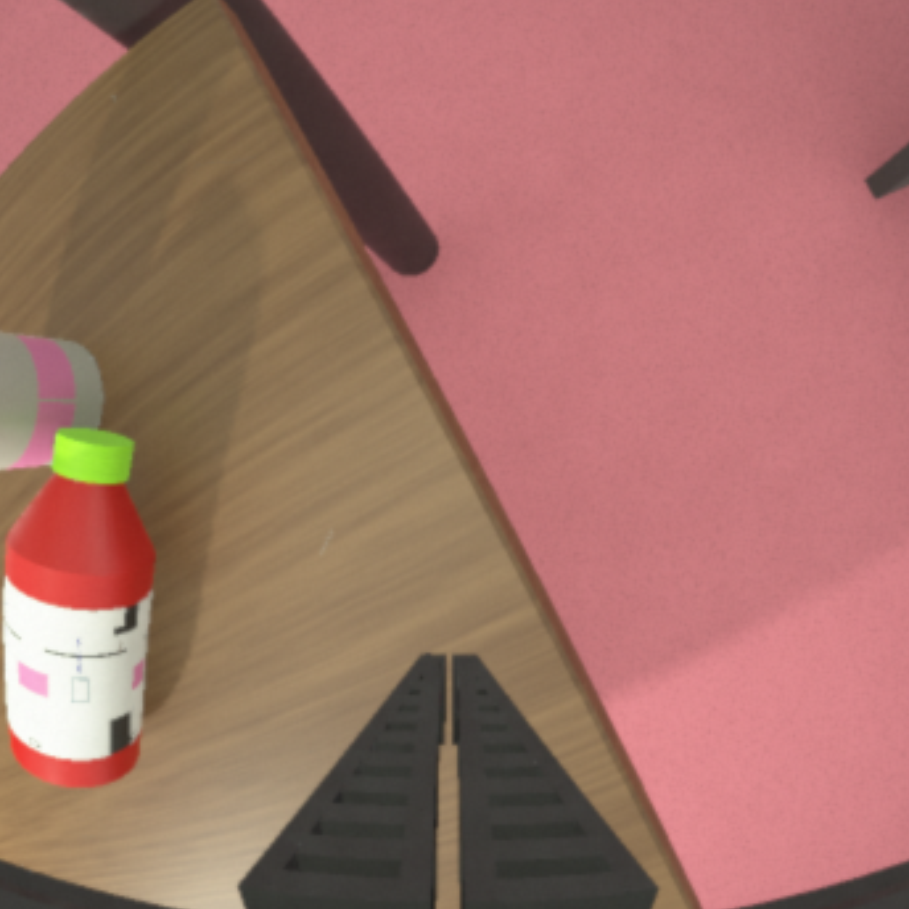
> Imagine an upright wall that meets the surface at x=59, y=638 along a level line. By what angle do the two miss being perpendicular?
Approximately 31 degrees.
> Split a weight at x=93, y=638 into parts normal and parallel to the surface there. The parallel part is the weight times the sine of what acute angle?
Approximately 56 degrees.
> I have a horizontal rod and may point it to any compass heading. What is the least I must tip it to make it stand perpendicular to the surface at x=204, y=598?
Approximately 90 degrees.
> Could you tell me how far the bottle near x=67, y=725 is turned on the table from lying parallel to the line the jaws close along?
Approximately 75 degrees.
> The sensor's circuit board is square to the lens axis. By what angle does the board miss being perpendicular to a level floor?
Approximately 80 degrees.
